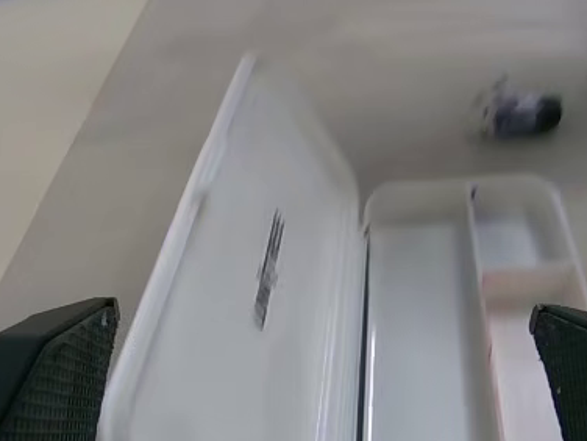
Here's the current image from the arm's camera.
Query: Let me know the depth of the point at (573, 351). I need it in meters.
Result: about 0.090 meters
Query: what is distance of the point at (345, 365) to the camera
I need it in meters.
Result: about 0.232 meters
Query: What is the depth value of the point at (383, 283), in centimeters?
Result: about 27.9 centimeters
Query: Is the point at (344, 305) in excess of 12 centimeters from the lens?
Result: yep
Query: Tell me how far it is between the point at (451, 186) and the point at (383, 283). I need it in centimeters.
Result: about 5.9 centimeters
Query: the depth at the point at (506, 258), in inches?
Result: about 10.6 inches
